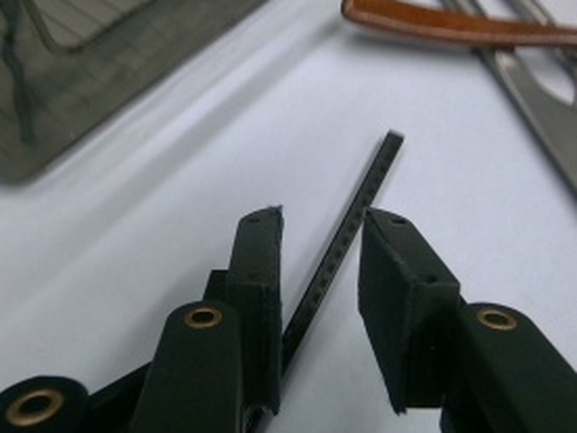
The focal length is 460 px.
Let me know the depth of the thin black chopstick seen at (362, 189). Use centimetres. Return JSON.
Answer: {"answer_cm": 15.2}
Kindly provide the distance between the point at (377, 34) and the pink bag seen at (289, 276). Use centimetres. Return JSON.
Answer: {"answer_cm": null}
Distance of the point at (435, 51) from camera < 50 centimetres? Return JSON.
Answer: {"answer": true}
Measure how far the point at (212, 141) and the point at (563, 335) are from each other. Use centimetres. Return JSON.
Answer: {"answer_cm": 12.8}
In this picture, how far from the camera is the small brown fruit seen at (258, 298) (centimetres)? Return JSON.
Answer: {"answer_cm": null}
